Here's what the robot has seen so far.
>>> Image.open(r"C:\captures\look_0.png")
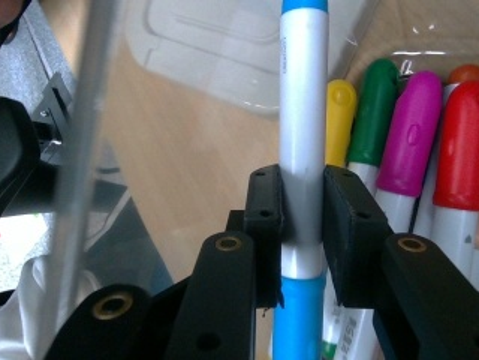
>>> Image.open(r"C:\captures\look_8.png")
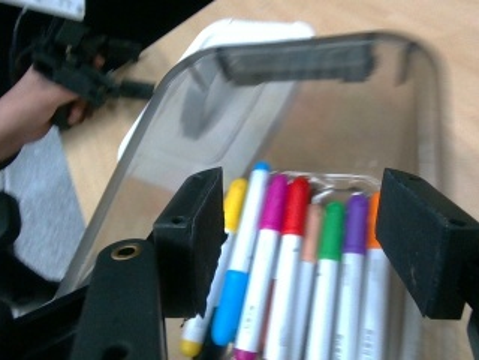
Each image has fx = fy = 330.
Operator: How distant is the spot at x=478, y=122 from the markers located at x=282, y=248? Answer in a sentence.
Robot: The markers located at x=282, y=248 and the spot at x=478, y=122 sit about 7.7 inches from each other.
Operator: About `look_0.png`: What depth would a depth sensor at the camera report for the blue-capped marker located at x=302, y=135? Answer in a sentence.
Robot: The blue-capped marker located at x=302, y=135 lies at roughly 3.8 inches from the camera.
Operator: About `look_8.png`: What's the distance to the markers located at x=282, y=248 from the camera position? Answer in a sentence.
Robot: The markers located at x=282, y=248 sit 9.2 inches from the camera.
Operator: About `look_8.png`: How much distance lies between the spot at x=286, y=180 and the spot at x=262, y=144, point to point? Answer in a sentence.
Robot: The spot at x=286, y=180 and the spot at x=262, y=144 are 2.9 inches apart.
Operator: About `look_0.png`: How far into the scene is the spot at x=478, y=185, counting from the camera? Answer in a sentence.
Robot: In camera coordinates, the spot at x=478, y=185 has a depth of 4.4 inches.
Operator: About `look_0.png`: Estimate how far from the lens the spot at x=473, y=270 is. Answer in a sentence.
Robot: In camera coordinates, the spot at x=473, y=270 has a depth of 4.7 inches.
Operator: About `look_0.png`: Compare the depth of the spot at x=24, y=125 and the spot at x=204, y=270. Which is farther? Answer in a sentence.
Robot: Between the spot at x=24, y=125 and the spot at x=204, y=270, the one lying at greater depth is the spot at x=24, y=125.
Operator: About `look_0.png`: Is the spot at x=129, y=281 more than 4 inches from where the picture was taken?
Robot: yes
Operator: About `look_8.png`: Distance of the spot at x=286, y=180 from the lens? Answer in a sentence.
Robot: From the lens, the spot at x=286, y=180 is about 10.2 inches away.
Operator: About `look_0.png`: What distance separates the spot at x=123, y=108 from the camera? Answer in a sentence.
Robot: The camera's distance to the spot at x=123, y=108 comes out to 10.0 inches.
